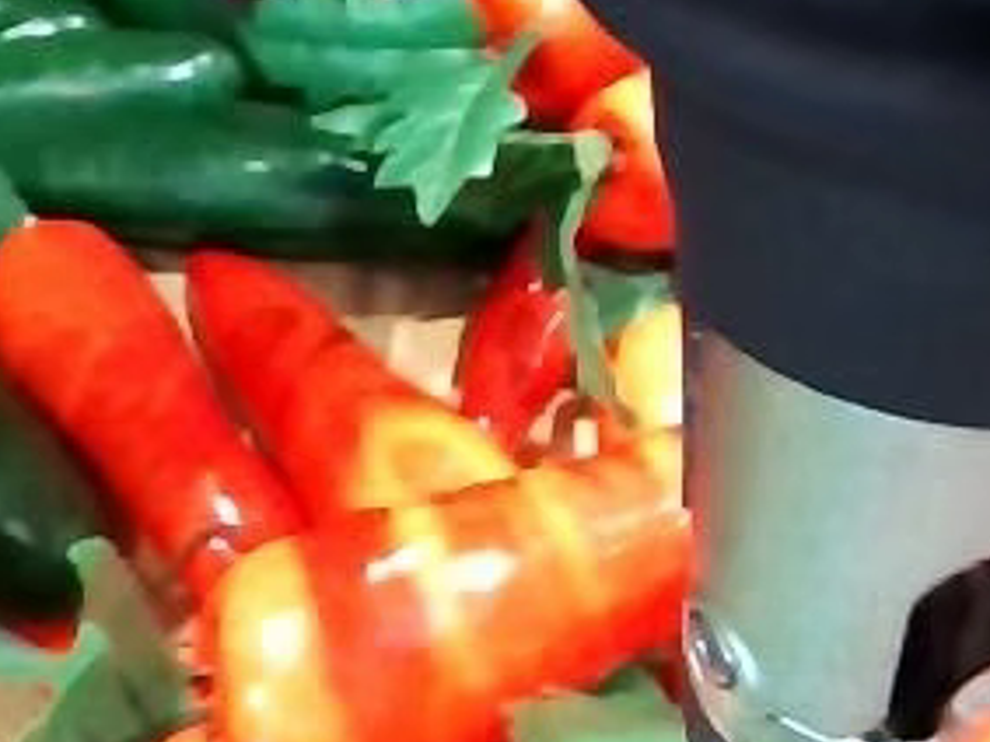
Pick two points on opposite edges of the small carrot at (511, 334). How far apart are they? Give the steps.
Real span ≈ 3.0 cm
Endpoints: (473, 311), (572, 371)
Span in pixels = sqrt((572 - 473)^2 + (371 - 311)^2) = 116 px
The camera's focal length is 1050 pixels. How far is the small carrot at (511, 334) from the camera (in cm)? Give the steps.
Depth = focal length * real span / span in pixels = 1050 * 3.0 / 116 = 27.2 cm
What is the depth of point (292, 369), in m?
0.239
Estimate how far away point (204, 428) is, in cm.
23.5
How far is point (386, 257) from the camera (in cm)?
30.5
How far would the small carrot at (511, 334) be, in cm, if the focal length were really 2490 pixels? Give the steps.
Depth = focal length * real span / span in pixels = 2490 * 3.0 / 116 = 64.4 cm
